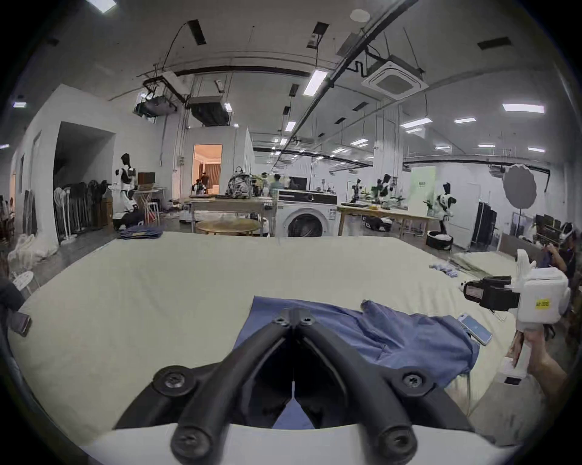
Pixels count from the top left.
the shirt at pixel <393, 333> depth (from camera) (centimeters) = 33.0
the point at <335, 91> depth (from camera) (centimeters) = 534.5
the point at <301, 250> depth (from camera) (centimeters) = 89.8
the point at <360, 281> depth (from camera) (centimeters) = 60.5
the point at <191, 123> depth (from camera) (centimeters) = 500.4
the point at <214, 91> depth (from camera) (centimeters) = 535.8
